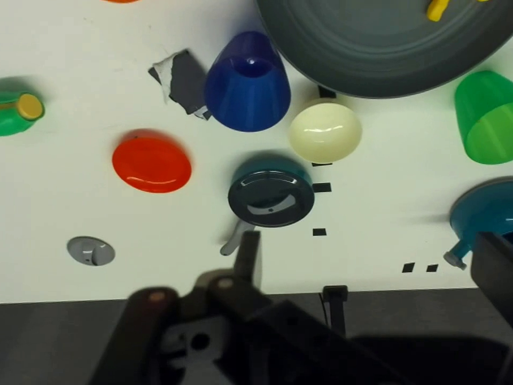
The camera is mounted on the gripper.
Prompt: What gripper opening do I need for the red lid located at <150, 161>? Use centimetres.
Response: 9.5 cm

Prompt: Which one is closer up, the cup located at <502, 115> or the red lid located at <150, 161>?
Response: the cup

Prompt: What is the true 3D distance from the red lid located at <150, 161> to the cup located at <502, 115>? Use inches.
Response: 15.4 in

